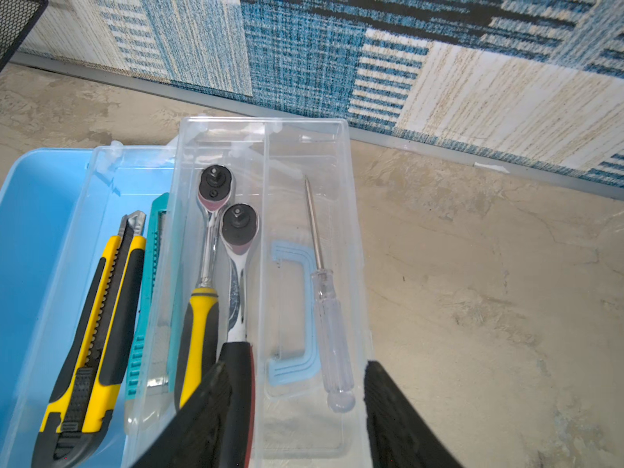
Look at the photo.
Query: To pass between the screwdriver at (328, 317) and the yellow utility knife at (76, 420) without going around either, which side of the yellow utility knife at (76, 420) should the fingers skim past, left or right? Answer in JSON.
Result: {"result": "right"}
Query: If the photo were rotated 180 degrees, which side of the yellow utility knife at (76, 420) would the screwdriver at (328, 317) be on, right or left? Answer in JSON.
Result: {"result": "left"}
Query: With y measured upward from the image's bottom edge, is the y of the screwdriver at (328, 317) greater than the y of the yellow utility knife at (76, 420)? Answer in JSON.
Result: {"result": "yes"}
